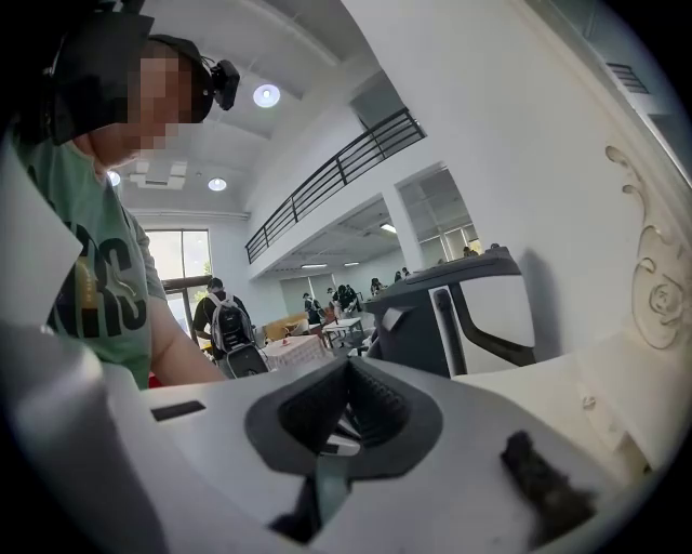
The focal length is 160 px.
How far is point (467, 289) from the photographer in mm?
480

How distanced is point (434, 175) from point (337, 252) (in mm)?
3742

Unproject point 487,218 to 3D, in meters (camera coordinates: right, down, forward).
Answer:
(1.542, -0.655, 1.434)

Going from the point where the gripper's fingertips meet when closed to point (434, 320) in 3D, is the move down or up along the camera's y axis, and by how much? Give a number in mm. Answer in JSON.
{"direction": "down", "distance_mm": 109}

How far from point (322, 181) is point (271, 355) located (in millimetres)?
3330

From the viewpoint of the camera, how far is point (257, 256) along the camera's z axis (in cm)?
468.7

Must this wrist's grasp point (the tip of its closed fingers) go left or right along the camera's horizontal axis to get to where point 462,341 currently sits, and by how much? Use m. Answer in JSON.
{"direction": "right", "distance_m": 0.409}

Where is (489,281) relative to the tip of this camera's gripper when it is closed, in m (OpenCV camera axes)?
(0.477, -0.036, 0.339)

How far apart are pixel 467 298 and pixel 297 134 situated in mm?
5137

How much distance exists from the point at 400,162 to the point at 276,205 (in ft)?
11.450

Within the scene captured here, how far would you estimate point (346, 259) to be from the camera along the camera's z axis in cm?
559.7

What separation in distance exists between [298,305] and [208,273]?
3296 mm

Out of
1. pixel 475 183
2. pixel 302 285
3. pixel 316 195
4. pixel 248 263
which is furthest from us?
pixel 302 285

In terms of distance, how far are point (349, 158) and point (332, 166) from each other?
0.429 metres

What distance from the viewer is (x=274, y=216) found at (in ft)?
13.774

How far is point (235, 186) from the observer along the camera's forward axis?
440.1cm

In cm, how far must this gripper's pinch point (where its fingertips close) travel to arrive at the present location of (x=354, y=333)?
347.0

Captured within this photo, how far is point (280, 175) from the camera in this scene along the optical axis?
12.843ft

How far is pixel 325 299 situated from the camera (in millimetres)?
5846

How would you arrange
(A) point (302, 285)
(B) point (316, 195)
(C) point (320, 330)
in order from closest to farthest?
(B) point (316, 195)
(C) point (320, 330)
(A) point (302, 285)

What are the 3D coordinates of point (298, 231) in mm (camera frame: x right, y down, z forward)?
(-1120, -1035, 3522)

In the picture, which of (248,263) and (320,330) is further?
(248,263)

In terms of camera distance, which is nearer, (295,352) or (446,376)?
(446,376)

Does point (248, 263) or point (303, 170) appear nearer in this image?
point (303, 170)

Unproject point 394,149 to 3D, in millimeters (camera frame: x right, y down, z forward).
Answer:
(767, -2139, 2286)

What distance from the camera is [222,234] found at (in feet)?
14.959

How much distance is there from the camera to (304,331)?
9.619ft
